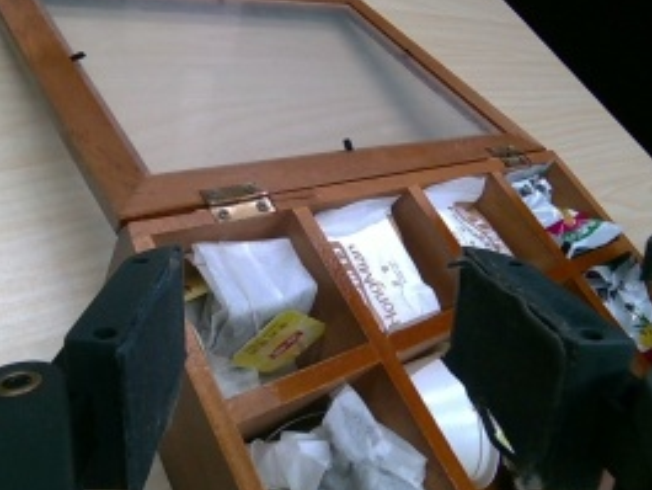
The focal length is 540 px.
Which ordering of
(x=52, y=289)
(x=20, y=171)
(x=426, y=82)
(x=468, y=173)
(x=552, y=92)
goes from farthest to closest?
1. (x=552, y=92)
2. (x=426, y=82)
3. (x=468, y=173)
4. (x=20, y=171)
5. (x=52, y=289)

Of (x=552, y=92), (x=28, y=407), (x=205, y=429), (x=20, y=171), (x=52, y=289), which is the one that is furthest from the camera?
(x=552, y=92)

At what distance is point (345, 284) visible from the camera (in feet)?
0.618

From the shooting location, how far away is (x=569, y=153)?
1.513 ft

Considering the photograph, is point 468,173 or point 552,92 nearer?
point 468,173

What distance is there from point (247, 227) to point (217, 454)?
0.080 metres

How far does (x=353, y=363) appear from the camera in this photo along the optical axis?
17.0 centimetres

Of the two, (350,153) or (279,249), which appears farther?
(350,153)

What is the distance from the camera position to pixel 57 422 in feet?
0.188

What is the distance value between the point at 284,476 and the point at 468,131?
235 mm

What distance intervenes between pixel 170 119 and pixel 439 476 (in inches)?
7.28

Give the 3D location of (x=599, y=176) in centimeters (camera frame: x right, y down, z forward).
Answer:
(22.3, -5.6, 46.1)

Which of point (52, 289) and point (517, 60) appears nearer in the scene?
point (52, 289)

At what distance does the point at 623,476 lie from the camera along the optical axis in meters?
0.070

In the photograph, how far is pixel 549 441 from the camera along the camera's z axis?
0.076 meters

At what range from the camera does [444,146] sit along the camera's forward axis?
0.281 meters

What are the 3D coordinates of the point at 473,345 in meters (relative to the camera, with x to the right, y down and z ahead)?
(0.026, 0.018, 0.096)

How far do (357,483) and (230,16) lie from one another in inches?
11.00

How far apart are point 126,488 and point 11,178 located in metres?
0.178

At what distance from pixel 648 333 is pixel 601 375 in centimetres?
23.6

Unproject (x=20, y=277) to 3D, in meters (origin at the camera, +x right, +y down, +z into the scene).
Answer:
(-0.111, 0.012, 0.185)

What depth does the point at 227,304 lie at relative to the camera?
0.163 meters

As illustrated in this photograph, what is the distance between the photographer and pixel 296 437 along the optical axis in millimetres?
159
